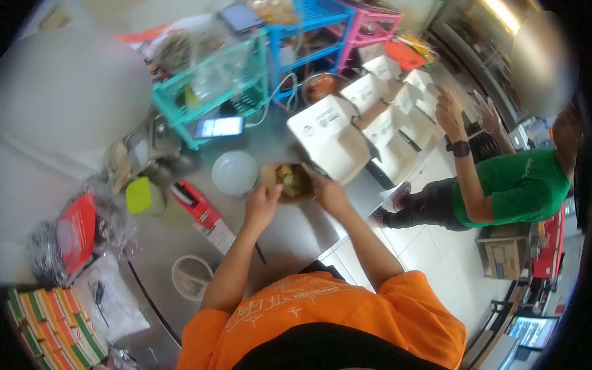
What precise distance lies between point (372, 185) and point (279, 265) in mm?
397

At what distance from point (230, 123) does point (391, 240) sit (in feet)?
6.561

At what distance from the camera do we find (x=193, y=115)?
449 mm

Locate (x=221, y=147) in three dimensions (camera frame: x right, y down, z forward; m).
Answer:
(-0.265, -0.136, 0.671)

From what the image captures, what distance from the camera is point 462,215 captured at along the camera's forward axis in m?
0.584

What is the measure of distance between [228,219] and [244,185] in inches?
6.73

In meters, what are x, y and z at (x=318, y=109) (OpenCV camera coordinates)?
(0.069, -0.229, 0.573)

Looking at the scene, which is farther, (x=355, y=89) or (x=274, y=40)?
(x=355, y=89)

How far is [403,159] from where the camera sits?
0.627 metres

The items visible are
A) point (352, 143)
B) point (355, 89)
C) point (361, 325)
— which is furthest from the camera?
point (352, 143)

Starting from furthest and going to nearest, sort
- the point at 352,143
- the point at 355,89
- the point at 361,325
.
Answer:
the point at 352,143
the point at 355,89
the point at 361,325

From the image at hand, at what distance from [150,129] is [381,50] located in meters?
0.965

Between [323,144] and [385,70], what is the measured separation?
1.542 ft

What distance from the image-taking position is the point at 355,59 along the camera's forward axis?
2.279 ft

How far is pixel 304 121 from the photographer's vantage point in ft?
1.852

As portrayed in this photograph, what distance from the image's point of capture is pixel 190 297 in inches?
16.41

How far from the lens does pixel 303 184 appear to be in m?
0.550

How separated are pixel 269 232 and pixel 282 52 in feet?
1.634

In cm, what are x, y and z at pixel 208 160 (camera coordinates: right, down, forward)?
(-31.1, -8.9, 65.9)

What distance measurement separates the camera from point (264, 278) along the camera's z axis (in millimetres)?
545

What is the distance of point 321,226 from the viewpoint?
575mm

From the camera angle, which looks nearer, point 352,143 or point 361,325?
point 361,325
